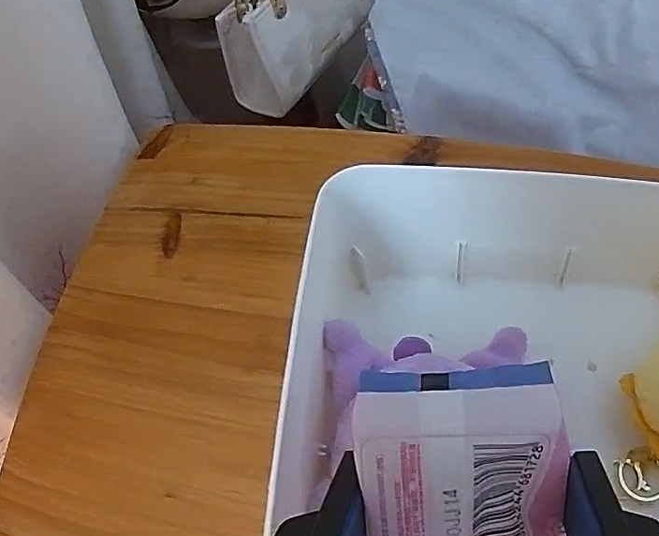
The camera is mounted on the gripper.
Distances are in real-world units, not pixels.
- distance the point at [115, 275] to the point at [51, 414]: 10.1 cm.
- the point at [115, 275] z-depth: 36.9 cm.
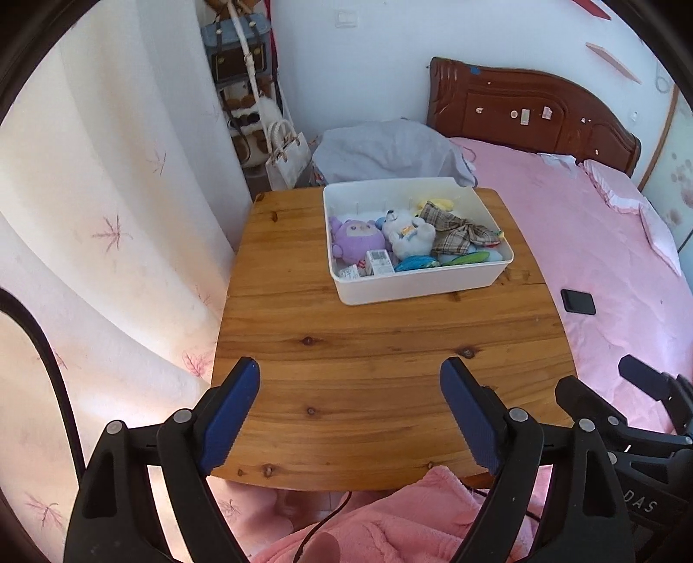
- distance the point at [550, 138] to the point at [252, 279]: 125.0 cm.
- the point at [446, 303] z-depth: 47.1 cm.
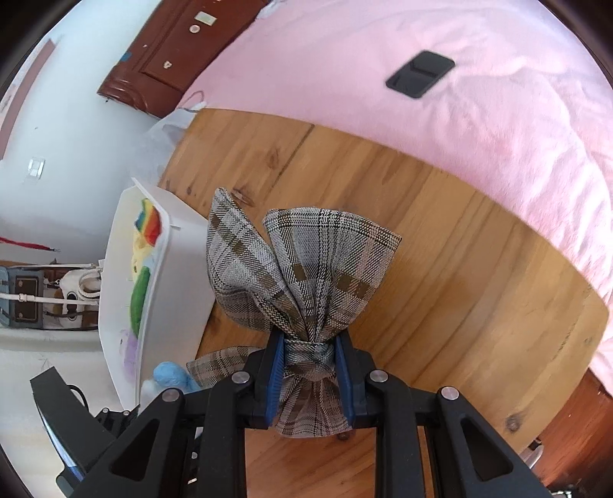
- distance the point at [222, 85] to the point at [343, 313]: 76.7 cm.
- the point at [261, 117] z-depth: 24.8 cm.
